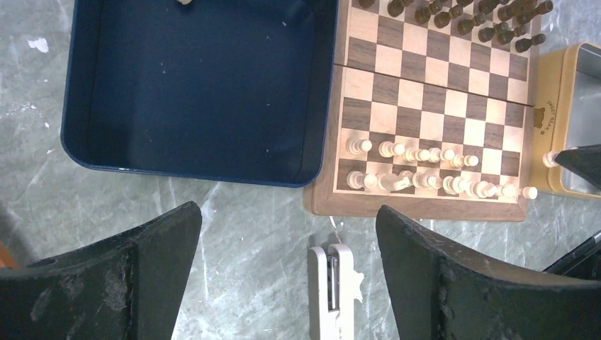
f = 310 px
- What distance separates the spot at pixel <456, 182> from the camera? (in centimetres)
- It's about 32.2 cm away.
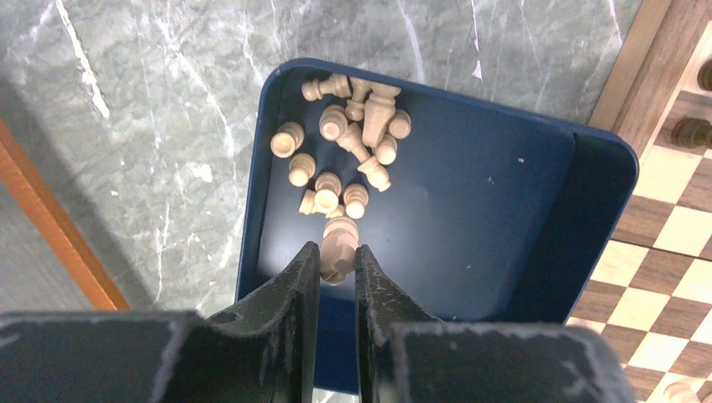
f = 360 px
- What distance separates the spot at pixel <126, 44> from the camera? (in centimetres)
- It's about 20.7 cm away.
